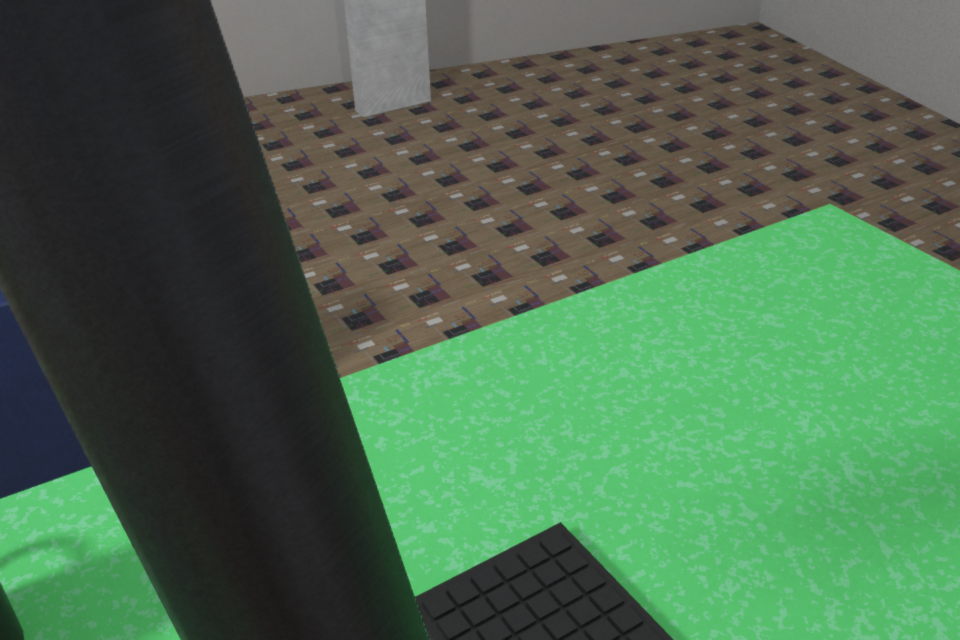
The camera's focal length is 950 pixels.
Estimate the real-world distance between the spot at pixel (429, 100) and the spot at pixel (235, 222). 3.21 metres.
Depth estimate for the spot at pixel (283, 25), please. 3.30 metres.
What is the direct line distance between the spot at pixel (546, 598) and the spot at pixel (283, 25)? 3.03 metres.
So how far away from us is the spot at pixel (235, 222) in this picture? 0.18 metres.
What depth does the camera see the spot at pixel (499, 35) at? 3.59 metres.
